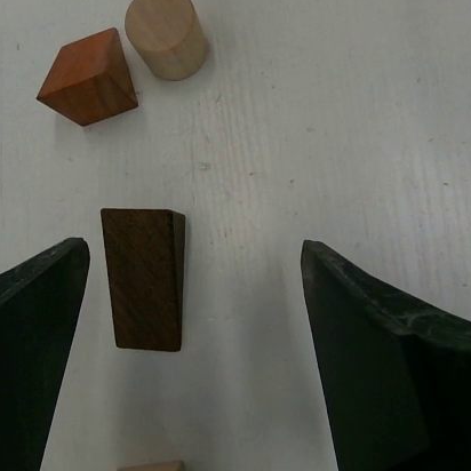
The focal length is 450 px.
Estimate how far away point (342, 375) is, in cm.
10.4
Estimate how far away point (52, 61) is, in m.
0.219
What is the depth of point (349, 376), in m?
0.099
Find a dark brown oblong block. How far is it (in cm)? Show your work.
Position in the image: (144, 239)
Edges: (109, 280), (182, 280)
Apparent size = 182 - 109 = 73 px
True size ≈ 3.1 cm
Distance = focal length × true size / apparent size = 450 × 3.1 / 73 = 19.1 cm
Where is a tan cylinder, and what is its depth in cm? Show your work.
Position in the image: (165, 33)
Edges: (136, 48), (197, 18)
Apparent size = √((197 - 136)² + (48 - 18)²) = 68 px
True size ≈ 2.7 cm
Distance = focal length × true size / apparent size = 450 × 2.7 / 68 = 17.9 cm
